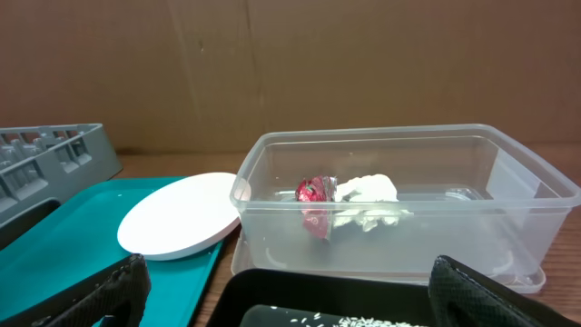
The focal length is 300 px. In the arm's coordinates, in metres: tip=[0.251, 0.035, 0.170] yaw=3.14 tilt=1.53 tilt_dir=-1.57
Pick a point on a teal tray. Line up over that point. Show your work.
Teal tray: at (67, 248)
Spot straight below the gripper: below the picture
Gap right in the picture ≈ -0.324 m
Gap up in the picture ≈ 0.237 m
Picture right, in the arm's axes = (cos(yaw), sin(yaw)) = (cos(3.14), sin(3.14)) = (-1.000, 0.002)
Picture up, in the arm's axes = (-sin(yaw), cos(yaw)) = (-0.002, -1.000)
Move = gap right × picture right + gap up × picture up = -0.324 × (-1.000, 0.002) + 0.237 × (-0.002, -1.000) = (0.324, -0.238) m
Goal = tip + move = (0.251, 0.035) + (0.324, -0.238) = (0.575, -0.203) m
Distance to move = √(0.324² + (-0.238)²) = 0.402 m
Lined up before moving (within 0.02 m)? 0.402 ≥ 0.02, so no
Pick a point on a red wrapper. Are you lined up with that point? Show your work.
Red wrapper: at (315, 190)
Spot straight below the gripper: below the picture
Gap right in the picture ≈ 0.024 m
Gap up in the picture ≈ 0.277 m
Picture right, in the arm's axes = (cos(yaw), sin(yaw)) = (cos(3.14), sin(3.14)) = (-1.000, 0.002)
Picture up, in the arm's axes = (-sin(yaw), cos(yaw)) = (-0.002, -1.000)
Move = gap right × picture right + gap up × picture up = 0.024 × (-1.000, 0.002) + 0.277 × (-0.002, -1.000) = (-0.025, -0.277) m
Goal = tip + move = (0.251, 0.035) + (-0.025, -0.277) = (0.226, -0.242) m
Distance to move = √((-0.025)² + (-0.277)²) = 0.278 m
Lined up (within 0.02 m)? 0.278 ≥ 0.02, so no
